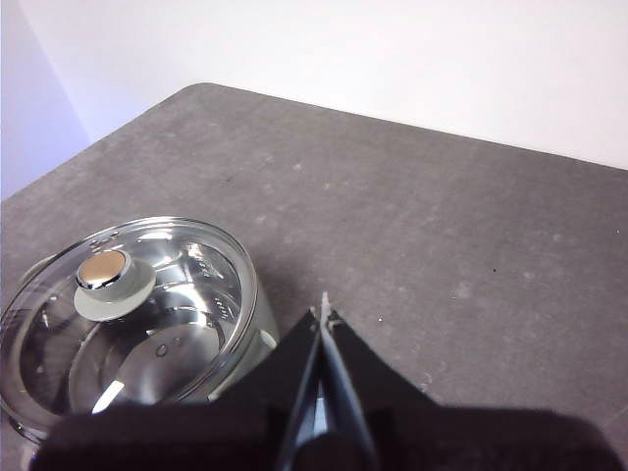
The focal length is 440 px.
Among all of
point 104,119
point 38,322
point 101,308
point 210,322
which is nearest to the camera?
point 101,308

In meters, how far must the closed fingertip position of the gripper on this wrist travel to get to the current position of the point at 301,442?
0.043

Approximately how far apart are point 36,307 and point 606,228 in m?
0.688

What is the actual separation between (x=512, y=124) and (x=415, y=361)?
0.463 meters

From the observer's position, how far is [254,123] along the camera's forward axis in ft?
2.948

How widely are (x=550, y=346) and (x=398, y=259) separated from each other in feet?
0.670

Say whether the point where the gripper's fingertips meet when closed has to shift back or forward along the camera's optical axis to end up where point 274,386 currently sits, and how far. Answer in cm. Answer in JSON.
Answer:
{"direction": "back", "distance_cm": 4.9}

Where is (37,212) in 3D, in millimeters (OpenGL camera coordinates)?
(-475, 36, -744)

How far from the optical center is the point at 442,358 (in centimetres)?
48.8

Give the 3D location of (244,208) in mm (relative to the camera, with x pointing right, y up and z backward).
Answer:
(-123, 41, -706)

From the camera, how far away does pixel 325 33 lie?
32.18 inches

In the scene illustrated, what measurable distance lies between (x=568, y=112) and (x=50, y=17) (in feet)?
4.259

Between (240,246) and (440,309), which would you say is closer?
(240,246)

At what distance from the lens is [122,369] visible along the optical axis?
49.4 centimetres

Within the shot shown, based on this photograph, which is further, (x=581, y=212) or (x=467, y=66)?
(x=467, y=66)

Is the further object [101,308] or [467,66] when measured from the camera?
[467,66]

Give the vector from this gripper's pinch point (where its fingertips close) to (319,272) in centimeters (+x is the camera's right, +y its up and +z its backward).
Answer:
(-0.3, -2.6, -46.2)

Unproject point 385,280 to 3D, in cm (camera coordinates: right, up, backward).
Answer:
(8.2, -6.0, -57.4)

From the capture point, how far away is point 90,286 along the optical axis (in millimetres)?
371

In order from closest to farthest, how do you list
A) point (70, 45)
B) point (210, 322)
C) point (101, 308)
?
point (101, 308), point (210, 322), point (70, 45)

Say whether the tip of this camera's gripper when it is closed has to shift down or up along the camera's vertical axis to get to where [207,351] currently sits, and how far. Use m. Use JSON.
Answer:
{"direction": "down", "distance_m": 0.108}

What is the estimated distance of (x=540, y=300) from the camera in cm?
52.9

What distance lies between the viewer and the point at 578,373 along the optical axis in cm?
46.0

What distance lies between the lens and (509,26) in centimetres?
65.0

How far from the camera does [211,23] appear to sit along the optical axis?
0.937m

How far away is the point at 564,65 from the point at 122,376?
2.342 ft

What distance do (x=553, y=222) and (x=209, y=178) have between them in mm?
549
